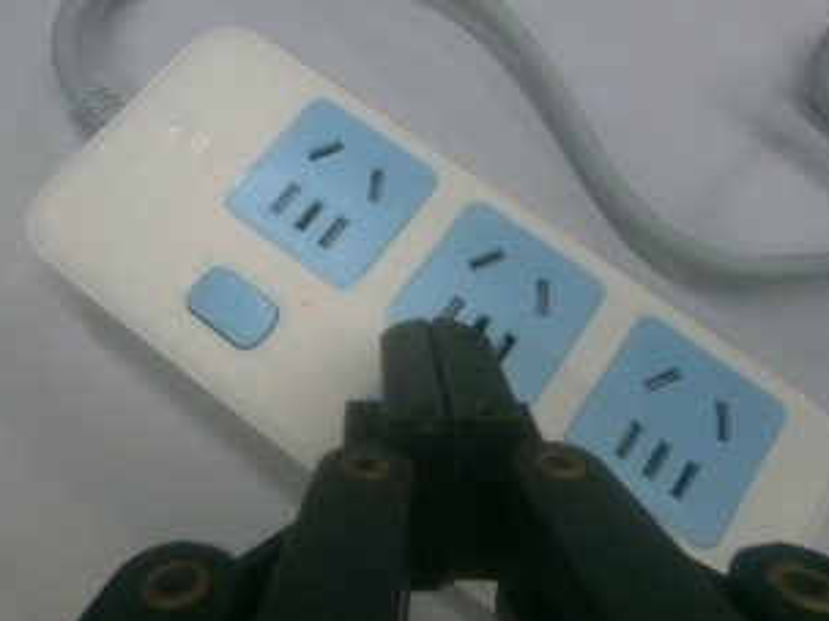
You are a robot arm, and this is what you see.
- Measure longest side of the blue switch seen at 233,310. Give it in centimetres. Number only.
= 1.8
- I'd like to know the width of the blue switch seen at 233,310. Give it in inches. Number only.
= 0.4
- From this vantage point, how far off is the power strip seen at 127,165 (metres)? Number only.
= 0.128
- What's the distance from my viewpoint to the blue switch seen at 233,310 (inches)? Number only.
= 4.7
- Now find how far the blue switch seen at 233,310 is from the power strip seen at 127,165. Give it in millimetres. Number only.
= 41
